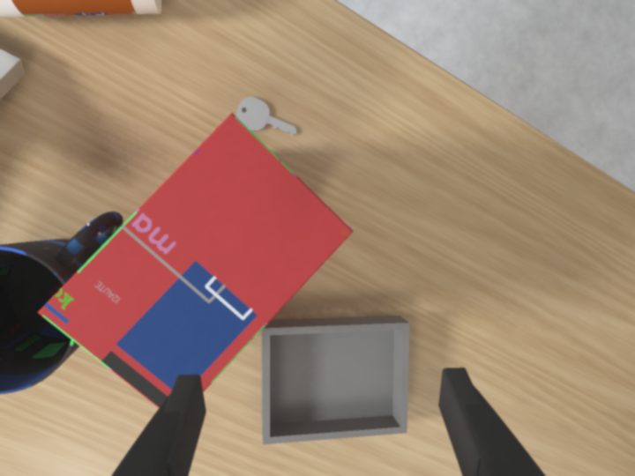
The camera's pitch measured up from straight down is 10 deg.
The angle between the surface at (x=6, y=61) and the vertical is 61 deg.
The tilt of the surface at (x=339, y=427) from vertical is 2 deg.
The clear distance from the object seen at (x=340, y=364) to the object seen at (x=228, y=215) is 3.2 cm.
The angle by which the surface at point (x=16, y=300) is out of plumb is 90 deg.
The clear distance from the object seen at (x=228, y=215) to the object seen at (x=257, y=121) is 2.1 cm.
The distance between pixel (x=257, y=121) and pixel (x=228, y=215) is 18.0 cm.
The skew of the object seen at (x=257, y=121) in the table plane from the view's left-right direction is 22 deg.
